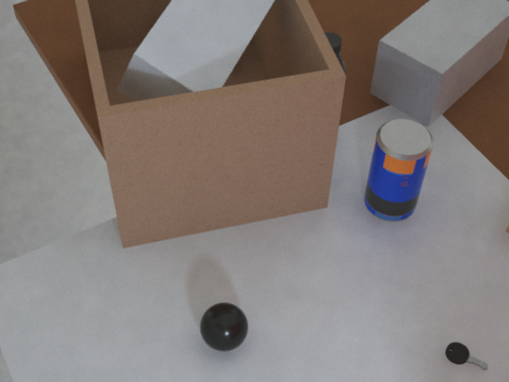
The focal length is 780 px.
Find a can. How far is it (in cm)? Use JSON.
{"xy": [398, 169], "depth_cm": 89.1}
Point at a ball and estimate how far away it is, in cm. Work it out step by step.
Position in the image: (223, 326)
Edge pixels: (223, 302), (223, 351)
Apparent span = 351 − 302 = 49 px
True span ≈ 5.1 cm
Distance = focal length × true span ÷ apparent span = 780 × 5.1 ÷ 49 = 81.2 cm
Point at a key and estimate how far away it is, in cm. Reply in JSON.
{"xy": [462, 356], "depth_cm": 84.6}
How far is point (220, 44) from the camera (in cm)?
85.2
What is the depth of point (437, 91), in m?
1.026
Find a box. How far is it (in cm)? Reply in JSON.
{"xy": [439, 55], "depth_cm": 102.7}
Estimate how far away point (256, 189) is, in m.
0.918
